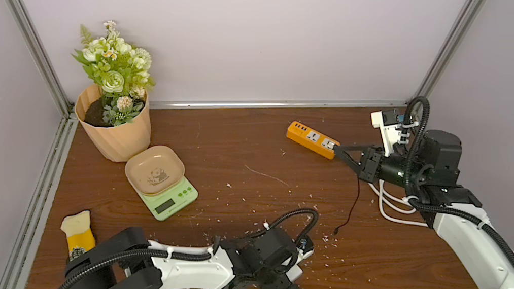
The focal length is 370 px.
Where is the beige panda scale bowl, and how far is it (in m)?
(155, 169), 1.029 m
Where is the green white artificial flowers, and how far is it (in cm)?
(122, 71), 94.0 cm
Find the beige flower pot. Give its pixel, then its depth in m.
(131, 141), 0.992 m
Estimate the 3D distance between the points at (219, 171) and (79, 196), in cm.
40.0
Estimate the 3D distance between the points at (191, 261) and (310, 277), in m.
0.440
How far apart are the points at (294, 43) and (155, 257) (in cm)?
78.4
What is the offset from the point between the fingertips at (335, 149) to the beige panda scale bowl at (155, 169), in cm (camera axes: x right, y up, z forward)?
-43.1, -6.1, 23.6
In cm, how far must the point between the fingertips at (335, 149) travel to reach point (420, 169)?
18.6
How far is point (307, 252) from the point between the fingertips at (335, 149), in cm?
22.5
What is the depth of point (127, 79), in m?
0.943
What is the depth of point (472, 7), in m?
0.956
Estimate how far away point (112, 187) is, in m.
1.044
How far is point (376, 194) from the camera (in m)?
1.010
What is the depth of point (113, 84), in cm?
91.7
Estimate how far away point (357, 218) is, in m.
0.961
